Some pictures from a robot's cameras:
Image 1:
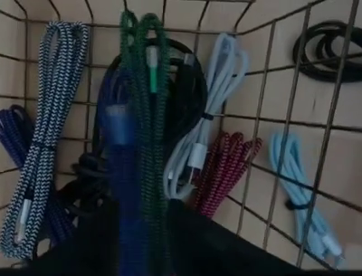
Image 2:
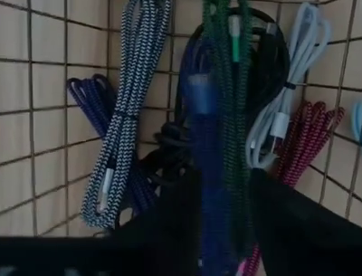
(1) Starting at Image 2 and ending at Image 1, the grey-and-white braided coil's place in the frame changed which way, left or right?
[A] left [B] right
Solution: [A] left
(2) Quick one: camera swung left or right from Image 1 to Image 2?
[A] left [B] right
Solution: [A] left
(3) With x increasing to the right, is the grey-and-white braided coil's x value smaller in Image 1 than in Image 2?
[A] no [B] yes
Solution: [B] yes
